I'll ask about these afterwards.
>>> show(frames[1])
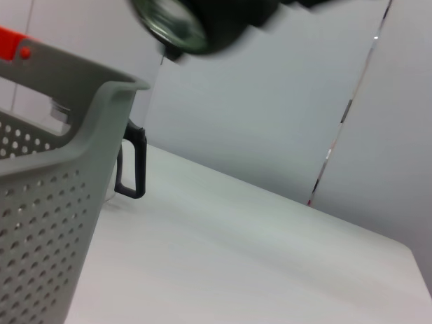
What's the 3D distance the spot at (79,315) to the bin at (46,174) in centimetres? 17.8
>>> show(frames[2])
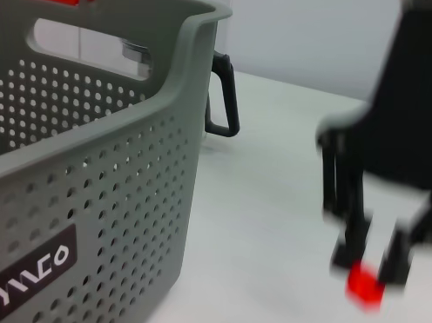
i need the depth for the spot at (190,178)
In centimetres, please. 33.7
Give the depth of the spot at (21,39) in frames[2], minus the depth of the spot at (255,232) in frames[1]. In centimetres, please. -21.5
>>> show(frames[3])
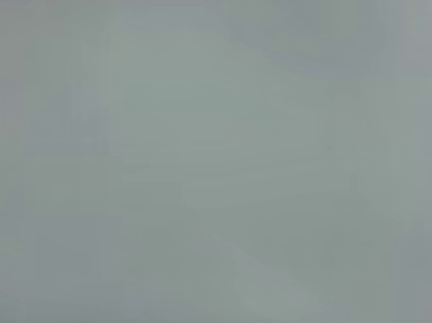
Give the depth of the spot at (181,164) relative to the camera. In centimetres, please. 21.9
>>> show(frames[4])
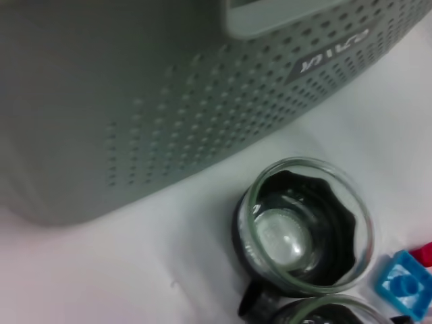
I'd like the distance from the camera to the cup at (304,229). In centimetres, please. 26.8
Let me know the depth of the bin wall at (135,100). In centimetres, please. 13.5
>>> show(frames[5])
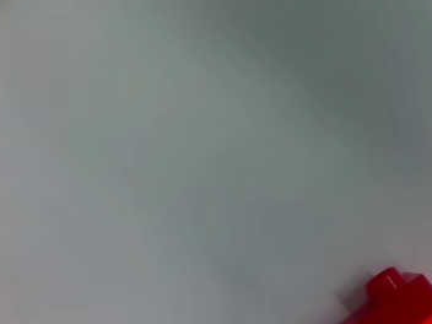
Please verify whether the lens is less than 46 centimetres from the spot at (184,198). yes
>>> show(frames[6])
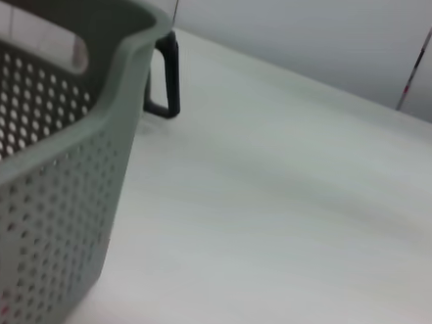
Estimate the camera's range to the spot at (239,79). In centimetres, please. 84.3
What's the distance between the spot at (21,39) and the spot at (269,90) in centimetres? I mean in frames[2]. 51.6
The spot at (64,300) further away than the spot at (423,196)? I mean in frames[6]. no
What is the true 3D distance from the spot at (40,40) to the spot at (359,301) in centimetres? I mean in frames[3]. 9.6
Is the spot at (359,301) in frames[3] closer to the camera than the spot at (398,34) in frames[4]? yes
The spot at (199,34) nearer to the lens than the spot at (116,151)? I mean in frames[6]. no
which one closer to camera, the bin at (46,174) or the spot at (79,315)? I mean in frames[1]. bin at (46,174)
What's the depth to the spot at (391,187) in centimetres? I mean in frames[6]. 66.5
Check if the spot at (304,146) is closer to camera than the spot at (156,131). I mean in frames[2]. no
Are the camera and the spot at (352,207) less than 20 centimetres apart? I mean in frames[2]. no
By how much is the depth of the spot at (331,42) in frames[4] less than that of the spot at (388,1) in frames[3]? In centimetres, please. 5.6
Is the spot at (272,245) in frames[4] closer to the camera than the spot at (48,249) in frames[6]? yes
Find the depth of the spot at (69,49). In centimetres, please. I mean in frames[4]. 10.0
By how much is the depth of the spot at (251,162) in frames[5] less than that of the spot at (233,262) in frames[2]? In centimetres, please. 21.9
